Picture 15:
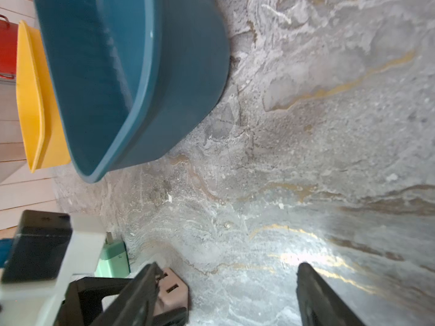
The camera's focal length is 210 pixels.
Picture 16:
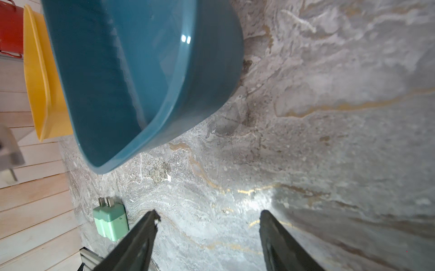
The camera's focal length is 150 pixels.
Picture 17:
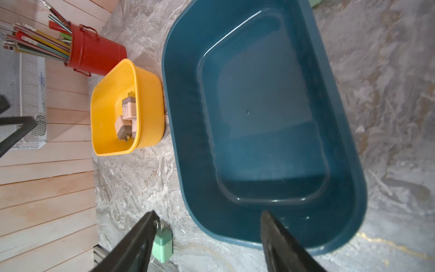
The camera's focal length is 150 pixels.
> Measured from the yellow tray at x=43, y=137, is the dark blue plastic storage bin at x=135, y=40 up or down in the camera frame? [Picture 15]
up
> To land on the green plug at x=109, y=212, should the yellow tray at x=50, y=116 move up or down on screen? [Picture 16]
down
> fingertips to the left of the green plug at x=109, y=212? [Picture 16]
no
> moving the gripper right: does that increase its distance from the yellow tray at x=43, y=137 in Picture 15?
yes
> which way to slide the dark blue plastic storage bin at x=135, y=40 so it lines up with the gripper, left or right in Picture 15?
right
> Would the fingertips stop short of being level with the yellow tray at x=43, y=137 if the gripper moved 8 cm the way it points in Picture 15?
yes
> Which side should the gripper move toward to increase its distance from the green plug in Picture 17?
right
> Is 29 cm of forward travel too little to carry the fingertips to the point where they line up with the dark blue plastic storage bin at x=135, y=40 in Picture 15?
no
